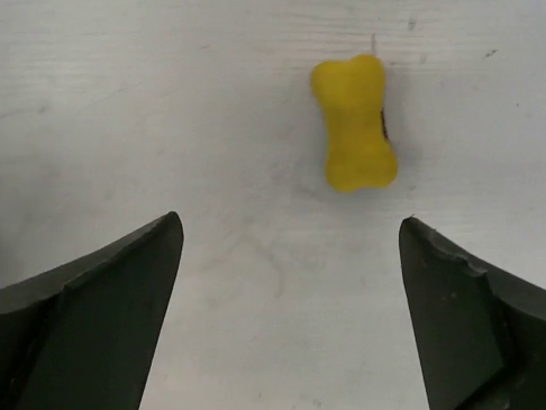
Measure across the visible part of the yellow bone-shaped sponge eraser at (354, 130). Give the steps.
Real span ≈ 6.8 cm
Endpoints: (346, 60), (362, 186)
Span in the image = √((362 - 346)² + (186 - 60)²) = 127 px
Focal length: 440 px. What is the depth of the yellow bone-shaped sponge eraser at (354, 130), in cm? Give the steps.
Distance = focal length × real span / span in the image = 440 × 6.8 / 127 = 23.6 cm
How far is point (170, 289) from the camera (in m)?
0.136
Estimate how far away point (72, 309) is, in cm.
8.1
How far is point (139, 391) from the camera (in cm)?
11.6
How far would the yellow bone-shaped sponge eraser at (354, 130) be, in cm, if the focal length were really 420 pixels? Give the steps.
Distance = focal length × real span / span in the image = 420 × 6.8 / 127 = 22.5 cm
